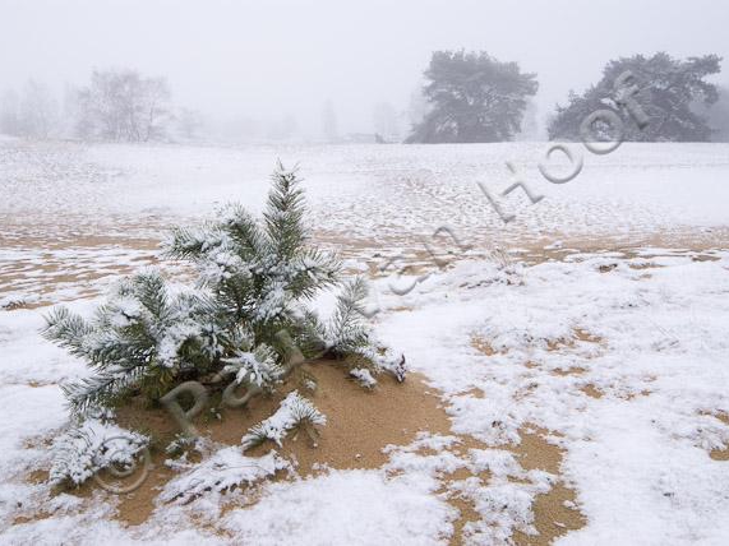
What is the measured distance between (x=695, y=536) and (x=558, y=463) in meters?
0.58

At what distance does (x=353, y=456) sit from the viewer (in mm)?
2267

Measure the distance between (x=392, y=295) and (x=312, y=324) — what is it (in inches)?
102

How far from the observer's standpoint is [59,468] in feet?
6.52

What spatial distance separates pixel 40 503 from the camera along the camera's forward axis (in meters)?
1.96

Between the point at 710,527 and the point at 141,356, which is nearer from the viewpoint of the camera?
the point at 710,527

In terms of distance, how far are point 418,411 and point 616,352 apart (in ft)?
5.43

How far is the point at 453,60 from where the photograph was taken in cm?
3210

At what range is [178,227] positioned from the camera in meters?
2.22

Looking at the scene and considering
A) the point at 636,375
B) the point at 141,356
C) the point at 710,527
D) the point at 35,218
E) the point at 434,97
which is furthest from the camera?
the point at 434,97

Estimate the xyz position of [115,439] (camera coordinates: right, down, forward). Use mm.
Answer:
(-1103, 738, 2120)

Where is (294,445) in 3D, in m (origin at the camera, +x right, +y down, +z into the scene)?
(-0.33, 0.81, 2.25)

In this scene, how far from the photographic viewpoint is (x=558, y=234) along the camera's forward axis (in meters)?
10.3

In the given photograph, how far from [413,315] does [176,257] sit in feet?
8.45

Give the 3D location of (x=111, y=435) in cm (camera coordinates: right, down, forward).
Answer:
(-112, 72, 212)

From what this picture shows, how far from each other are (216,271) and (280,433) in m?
0.80

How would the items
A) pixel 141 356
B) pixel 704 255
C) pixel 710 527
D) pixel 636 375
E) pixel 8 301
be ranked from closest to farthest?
pixel 710 527 → pixel 141 356 → pixel 636 375 → pixel 8 301 → pixel 704 255

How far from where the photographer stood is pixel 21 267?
6.79 m

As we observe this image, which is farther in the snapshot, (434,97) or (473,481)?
(434,97)

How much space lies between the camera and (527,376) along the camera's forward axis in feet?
10.2

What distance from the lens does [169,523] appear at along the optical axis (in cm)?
185

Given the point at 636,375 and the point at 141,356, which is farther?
the point at 636,375

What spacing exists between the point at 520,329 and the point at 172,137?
64.9 m
